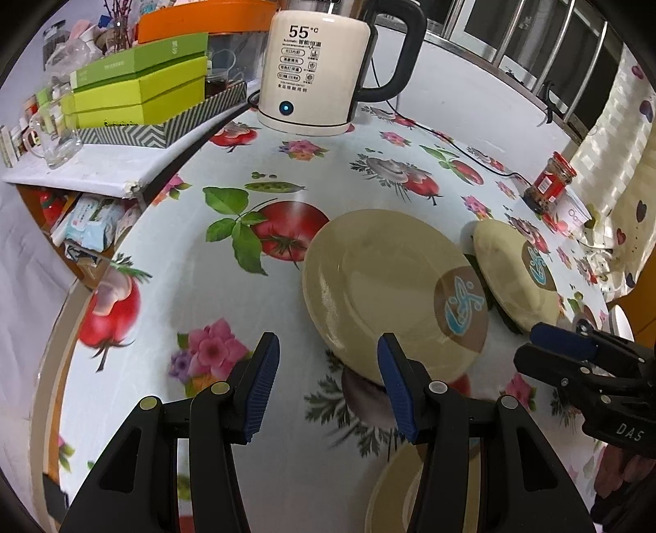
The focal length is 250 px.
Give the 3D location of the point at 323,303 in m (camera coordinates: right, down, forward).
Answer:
(-0.002, 0.017, 0.154)

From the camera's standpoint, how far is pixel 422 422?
65 mm

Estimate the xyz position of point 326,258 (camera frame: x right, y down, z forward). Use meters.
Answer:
(0.000, -0.012, 0.173)

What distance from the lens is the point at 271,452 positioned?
0.114 m

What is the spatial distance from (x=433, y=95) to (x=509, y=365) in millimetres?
604

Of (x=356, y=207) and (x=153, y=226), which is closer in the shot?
(x=153, y=226)

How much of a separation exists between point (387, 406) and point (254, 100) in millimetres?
478

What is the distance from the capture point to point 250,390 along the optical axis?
3.05 inches

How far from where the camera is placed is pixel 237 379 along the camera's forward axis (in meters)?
0.082

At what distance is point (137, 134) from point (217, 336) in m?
0.305

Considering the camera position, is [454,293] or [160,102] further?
[160,102]

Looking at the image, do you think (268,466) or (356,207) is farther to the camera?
(356,207)

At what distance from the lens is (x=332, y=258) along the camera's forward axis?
0.175 metres

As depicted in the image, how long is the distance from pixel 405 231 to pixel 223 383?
18.0 cm

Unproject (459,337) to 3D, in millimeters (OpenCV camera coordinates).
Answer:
(97, 45, 162)

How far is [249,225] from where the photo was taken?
0.196 meters

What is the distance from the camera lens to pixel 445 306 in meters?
0.180

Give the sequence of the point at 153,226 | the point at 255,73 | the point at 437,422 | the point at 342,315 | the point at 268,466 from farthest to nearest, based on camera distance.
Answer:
the point at 255,73, the point at 153,226, the point at 342,315, the point at 268,466, the point at 437,422

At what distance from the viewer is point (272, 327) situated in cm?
15.5

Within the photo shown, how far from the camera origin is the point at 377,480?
0.113 m

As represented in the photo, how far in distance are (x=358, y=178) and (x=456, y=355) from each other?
0.204 m

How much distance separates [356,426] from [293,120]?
33.8cm

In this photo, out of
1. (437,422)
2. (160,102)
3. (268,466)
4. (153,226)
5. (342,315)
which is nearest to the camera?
(437,422)
